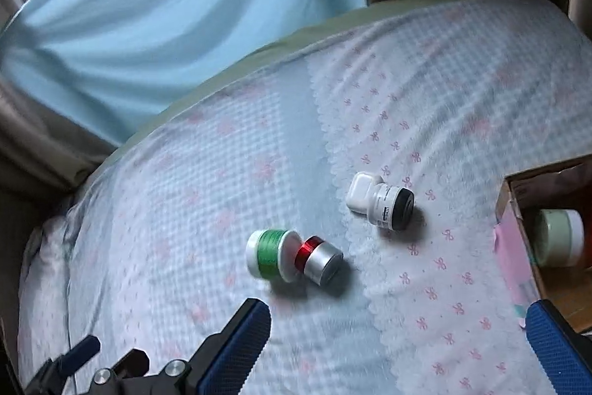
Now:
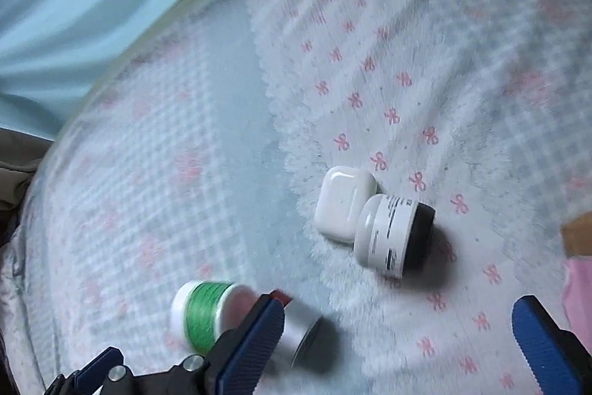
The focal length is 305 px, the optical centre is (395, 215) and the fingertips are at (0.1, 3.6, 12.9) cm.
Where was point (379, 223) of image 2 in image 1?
[379, 196]
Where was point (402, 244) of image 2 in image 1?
[391, 206]
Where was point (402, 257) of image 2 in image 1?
[390, 213]
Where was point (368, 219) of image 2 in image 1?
[374, 195]
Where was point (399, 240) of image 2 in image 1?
[389, 203]
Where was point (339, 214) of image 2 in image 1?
[360, 197]
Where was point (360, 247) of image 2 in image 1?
[369, 211]
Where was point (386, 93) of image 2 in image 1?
[393, 133]
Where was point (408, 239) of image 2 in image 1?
[394, 204]
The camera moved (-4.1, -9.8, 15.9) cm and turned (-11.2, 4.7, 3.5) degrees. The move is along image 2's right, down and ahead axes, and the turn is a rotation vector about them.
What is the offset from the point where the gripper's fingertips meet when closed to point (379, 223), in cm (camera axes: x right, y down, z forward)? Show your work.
In image 1: (379, 196)
Lens distortion: small
With the camera's turn undone = (379, 196) rotated by (11.2, -4.7, -3.5) degrees = (350, 136)
Shift in y = 136 - 223 = -87 px
Pixels from centre = 136 - 215 = -79 px
Depth = (focal length · move down - pixels from centre · move ahead) / shift = (305 · (-9.8) - (-79) · 15.9) / (-87) = (-2989 - (-1256.1)) / (-87) = -1732.9 / (-87) = 19.9 cm
Right of the camera = (x - centre x) · depth / focal length = (379 - 395) · 19.9 / 305 = -1.0 cm
Down from the camera = (y - centre y) · depth / focal length = (223 - 215) · 19.9 / 305 = 0.5 cm
From the fingertips = (right, down, depth) - fingertips = (-1.0, 0.5, 19.9) - (0.1, 3.6, 12.9) = (-1.1, -3.1, 7.0) cm
Would the fingertips close on that exact spot? no
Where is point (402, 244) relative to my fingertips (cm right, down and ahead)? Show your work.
In image 1: (391, 206)
Lens distortion: small
With the camera's turn undone = (391, 206) rotated by (11.2, -4.7, -3.5) degrees = (363, 146)
Shift in y = 146 - 244 = -98 px
Pixels from centre = 146 - 215 = -69 px
Depth = (focal length · move down - pixels from centre · move ahead) / shift = (305 · (-9.8) - (-69) · 15.9) / (-98) = (-2989 - (-1097.1)) / (-98) = -1891.9 / (-98) = 19.3 cm
Right of the camera = (x - centre x) · depth / focal length = (402 - 395) · 19.3 / 305 = 0.4 cm
Down from the camera = (y - centre y) · depth / focal length = (244 - 215) · 19.3 / 305 = 1.8 cm
From the fingertips = (right, down, depth) - fingertips = (0.4, 1.8, 19.3) - (0.1, 3.6, 12.9) = (0.3, -1.8, 6.4) cm
Would the fingertips close on that exact spot? no
